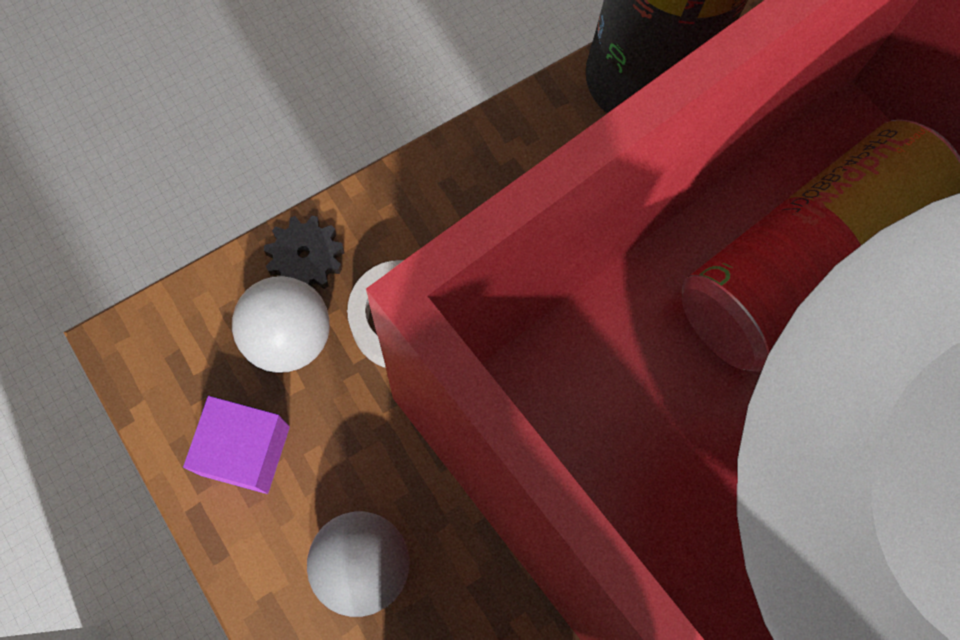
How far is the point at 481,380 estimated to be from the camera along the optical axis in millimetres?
272

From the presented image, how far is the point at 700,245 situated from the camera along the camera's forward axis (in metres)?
0.465

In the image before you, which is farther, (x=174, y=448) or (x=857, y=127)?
(x=857, y=127)

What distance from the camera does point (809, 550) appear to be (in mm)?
305

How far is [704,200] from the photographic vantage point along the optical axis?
471 mm

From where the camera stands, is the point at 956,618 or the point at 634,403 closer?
the point at 956,618

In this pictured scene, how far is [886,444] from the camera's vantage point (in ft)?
1.016

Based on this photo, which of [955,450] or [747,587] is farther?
[747,587]

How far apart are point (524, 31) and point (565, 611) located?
1.303m

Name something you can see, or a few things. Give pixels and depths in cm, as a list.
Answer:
- can (814, 238): 41.1 cm
- cube (237, 445): 40.1 cm

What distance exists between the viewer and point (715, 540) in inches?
16.80

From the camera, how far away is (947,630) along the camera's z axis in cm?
30.3

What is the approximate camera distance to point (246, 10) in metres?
1.541

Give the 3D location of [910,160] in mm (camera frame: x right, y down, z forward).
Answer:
(192, -71, 423)

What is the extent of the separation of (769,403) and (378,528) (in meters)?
0.170

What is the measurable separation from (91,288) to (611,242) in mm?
1179

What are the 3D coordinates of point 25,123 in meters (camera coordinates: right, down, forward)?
(-0.704, -0.304, 1.472)

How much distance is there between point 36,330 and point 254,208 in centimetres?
36.0
